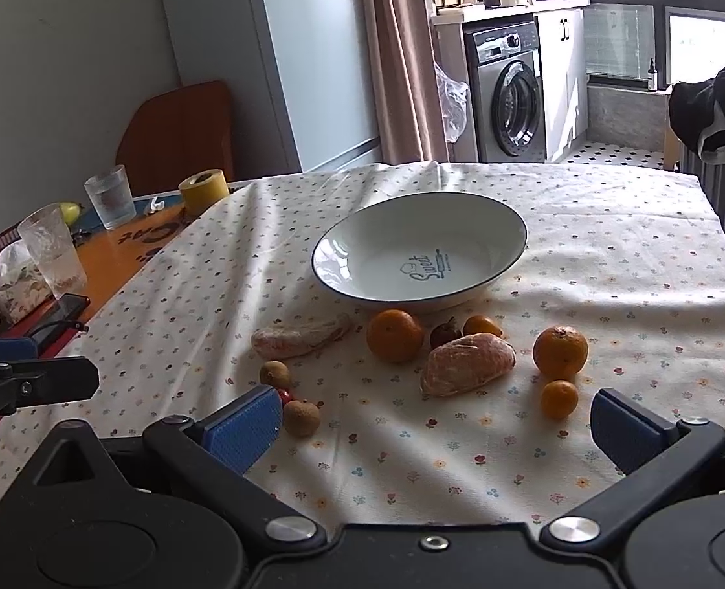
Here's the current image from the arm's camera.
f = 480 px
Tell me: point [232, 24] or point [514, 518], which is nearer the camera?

point [514, 518]

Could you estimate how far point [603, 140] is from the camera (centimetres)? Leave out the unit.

258.3

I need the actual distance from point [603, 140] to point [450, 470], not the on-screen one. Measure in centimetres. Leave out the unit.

289.7

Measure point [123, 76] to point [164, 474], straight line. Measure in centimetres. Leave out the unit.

157.8

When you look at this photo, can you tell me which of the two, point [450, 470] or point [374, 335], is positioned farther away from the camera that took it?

point [374, 335]

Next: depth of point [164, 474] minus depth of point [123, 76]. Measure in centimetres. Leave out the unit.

-120.3

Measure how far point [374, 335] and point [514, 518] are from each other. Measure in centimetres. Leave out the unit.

17.3

